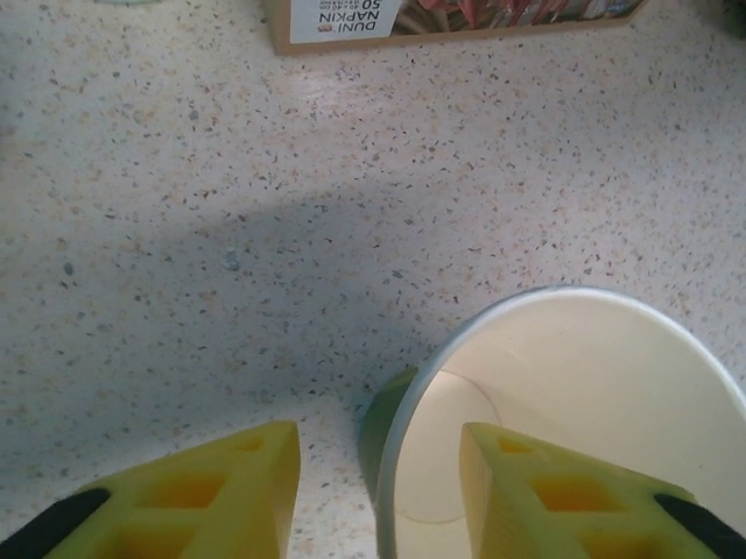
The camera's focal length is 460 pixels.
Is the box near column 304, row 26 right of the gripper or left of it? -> I'm going with left.
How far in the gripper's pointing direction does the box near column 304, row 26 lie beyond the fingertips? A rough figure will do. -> Roughly 7 in ahead of the tips.
